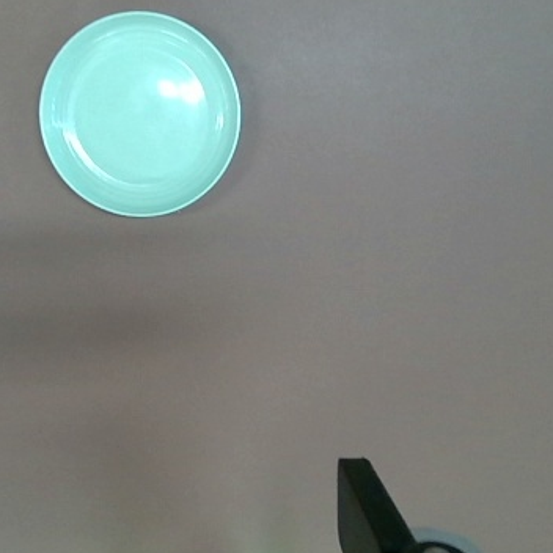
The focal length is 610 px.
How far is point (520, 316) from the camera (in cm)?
65.0
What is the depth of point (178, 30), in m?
0.594
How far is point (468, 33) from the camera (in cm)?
59.9
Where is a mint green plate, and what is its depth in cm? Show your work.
Location: (140, 101)
Opposite edges: (139, 13), (139, 216)
Apparent span = 216 − 13 = 203 px
True span ≈ 19.9 cm
Distance from the camera = focal length × true span ÷ apparent span = 610 × 19.9 ÷ 203 = 59.8 cm
